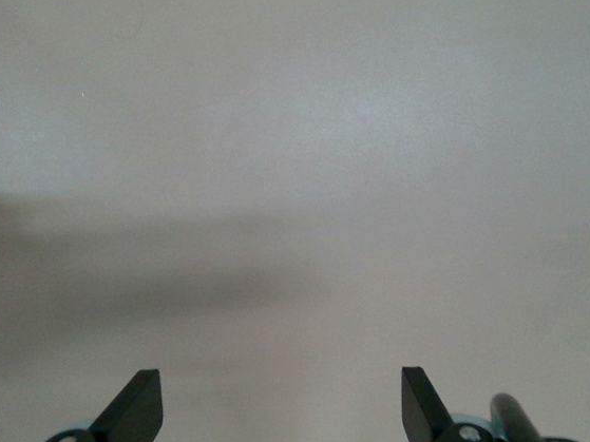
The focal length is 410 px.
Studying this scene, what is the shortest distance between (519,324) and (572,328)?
8.3 centimetres

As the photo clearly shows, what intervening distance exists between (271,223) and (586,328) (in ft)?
1.638

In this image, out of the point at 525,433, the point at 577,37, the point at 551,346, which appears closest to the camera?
the point at 525,433

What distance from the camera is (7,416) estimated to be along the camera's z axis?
62.1 cm

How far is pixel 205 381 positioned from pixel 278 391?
4.34 inches

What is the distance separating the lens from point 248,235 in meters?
0.579

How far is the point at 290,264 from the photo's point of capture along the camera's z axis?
584mm

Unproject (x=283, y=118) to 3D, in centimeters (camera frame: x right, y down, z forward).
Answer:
(-1.6, -13.9, 55.7)

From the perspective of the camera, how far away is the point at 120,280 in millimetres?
591

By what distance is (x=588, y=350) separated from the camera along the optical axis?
0.600 metres

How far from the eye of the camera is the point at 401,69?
0.546 meters

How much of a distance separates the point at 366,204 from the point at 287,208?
0.111 m

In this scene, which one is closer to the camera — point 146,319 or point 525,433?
point 525,433

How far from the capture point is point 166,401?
615 millimetres

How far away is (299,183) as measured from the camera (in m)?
0.568

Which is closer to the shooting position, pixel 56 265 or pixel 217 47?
pixel 217 47

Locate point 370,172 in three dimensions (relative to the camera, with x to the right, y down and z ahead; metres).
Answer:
(0.106, -0.067, 0.566)

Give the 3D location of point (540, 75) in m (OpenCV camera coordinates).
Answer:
(0.336, -0.199, 0.544)

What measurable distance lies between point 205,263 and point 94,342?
20.6 centimetres

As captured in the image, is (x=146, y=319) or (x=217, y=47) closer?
(x=217, y=47)

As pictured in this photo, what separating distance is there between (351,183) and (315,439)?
0.398 metres

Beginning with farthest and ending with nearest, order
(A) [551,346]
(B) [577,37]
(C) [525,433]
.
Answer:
1. (A) [551,346]
2. (B) [577,37]
3. (C) [525,433]

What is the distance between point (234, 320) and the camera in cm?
59.7
